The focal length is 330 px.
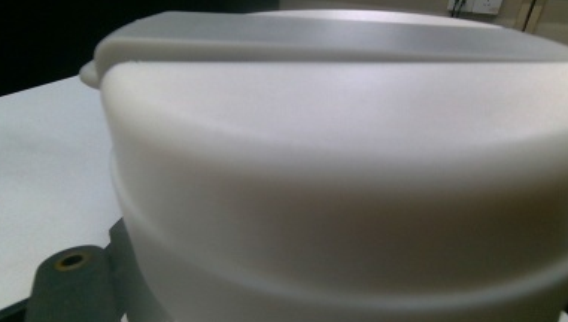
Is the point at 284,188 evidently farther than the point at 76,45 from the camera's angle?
No

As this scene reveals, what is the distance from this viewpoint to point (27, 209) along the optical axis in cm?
23.2

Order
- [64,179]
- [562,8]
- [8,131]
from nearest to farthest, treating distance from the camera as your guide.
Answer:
[64,179]
[8,131]
[562,8]

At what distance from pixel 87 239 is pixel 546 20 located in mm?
1457

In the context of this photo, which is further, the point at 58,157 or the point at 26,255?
the point at 58,157

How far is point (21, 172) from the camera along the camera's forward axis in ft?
0.885

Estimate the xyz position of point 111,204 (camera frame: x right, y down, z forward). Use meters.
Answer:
(-0.122, 0.031, 0.233)

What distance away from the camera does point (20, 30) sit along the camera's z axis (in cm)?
72.9

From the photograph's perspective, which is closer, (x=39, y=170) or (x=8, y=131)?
(x=39, y=170)

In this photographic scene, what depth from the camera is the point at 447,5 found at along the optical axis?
1189mm

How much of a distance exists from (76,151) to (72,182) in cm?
4.9

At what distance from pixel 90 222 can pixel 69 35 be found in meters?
0.784

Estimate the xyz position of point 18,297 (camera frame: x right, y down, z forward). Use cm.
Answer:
(-14.0, 7.2, 17.5)

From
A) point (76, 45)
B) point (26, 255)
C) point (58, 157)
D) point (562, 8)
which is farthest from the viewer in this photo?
point (562, 8)

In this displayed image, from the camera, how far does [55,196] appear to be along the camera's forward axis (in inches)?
9.58

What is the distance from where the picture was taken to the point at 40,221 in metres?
0.221

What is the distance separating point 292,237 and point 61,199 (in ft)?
0.817

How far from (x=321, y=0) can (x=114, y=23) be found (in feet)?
2.665

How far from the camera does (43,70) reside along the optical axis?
2.549 feet

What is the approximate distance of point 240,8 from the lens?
1.174 meters

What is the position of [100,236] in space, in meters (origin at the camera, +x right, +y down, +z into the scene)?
(-0.116, 0.048, 0.208)

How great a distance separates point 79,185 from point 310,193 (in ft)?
0.848

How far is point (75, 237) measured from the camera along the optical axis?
208mm
